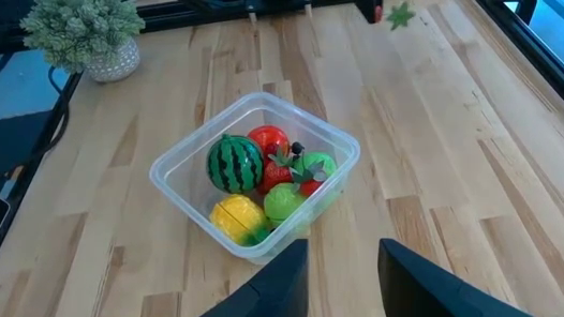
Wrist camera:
- If the hand keeps moving straight where it points, how far until the fingertips are level with the striped dark-green melon? Report lengths in inches.
= 10.2
- Where does the striped dark-green melon sit, left or right, with respect to the gripper?
= left
